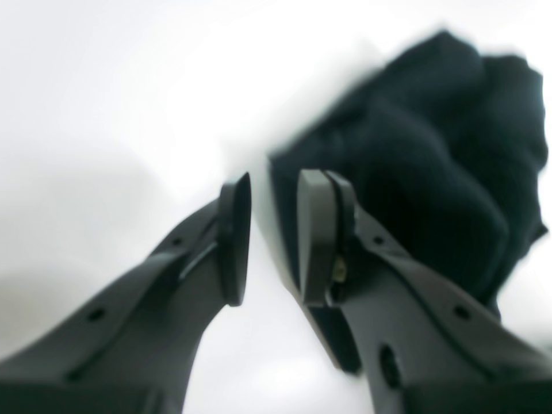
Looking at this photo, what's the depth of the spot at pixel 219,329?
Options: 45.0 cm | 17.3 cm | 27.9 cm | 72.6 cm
17.3 cm
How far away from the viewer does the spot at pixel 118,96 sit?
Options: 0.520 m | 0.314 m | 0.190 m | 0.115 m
0.190 m
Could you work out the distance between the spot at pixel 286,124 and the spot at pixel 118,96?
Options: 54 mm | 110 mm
110 mm
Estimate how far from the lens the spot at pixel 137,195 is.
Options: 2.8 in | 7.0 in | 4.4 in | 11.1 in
7.0 in
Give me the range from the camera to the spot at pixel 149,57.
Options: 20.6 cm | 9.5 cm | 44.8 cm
20.6 cm
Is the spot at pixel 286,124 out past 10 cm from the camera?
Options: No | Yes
Yes
